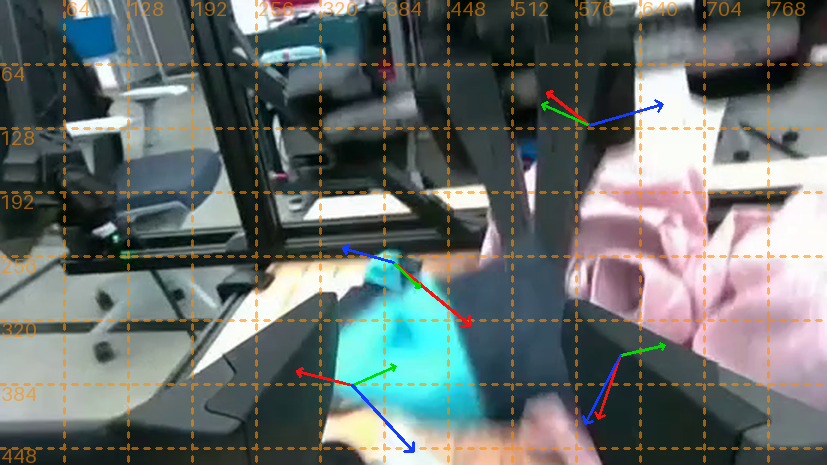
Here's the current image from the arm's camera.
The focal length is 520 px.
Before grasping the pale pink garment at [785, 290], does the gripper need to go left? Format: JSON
{"estimate": false}
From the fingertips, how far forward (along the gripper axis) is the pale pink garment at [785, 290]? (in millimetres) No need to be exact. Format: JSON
{"estimate_mm": 78}
